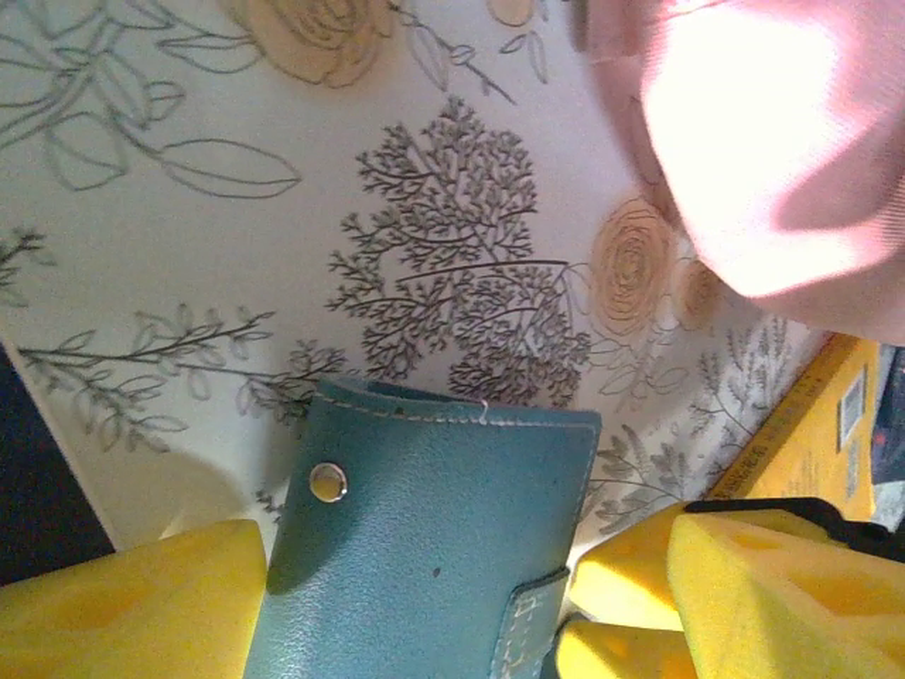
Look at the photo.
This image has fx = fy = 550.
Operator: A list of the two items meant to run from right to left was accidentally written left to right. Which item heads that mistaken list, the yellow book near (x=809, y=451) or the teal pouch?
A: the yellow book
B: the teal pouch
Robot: B: the teal pouch
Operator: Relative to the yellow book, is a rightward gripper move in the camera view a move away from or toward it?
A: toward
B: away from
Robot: A: toward
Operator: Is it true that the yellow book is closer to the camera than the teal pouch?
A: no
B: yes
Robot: A: no
